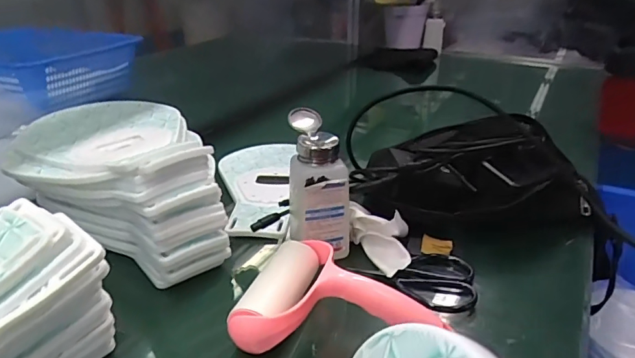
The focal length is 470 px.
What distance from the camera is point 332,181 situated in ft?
1.42

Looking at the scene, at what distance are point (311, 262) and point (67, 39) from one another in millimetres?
919

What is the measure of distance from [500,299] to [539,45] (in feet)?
7.58

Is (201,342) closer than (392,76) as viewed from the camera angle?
Yes

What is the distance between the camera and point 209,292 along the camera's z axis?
474mm

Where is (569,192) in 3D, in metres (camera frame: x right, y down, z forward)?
(0.281, 0.015, 0.519)

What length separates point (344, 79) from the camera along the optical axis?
1222mm

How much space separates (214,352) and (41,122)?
330 mm

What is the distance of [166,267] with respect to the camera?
0.43 m

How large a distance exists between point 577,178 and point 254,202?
375mm

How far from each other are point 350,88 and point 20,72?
2.487 ft

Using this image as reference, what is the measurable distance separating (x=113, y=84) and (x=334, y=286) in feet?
2.39

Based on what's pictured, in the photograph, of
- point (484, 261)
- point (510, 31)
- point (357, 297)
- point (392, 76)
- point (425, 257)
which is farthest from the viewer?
point (510, 31)

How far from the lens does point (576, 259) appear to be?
474 millimetres

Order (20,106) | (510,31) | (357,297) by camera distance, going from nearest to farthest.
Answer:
(357,297) < (20,106) < (510,31)

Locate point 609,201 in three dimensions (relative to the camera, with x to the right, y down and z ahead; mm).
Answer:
(429, 33, 687)

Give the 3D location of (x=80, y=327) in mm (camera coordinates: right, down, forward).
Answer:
(-169, 106, 333)

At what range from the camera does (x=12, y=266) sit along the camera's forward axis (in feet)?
0.93

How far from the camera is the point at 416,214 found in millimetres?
502

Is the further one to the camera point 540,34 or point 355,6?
point 540,34

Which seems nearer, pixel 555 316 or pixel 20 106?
pixel 555 316

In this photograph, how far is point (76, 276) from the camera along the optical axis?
0.30 m

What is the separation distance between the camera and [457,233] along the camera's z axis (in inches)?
20.40
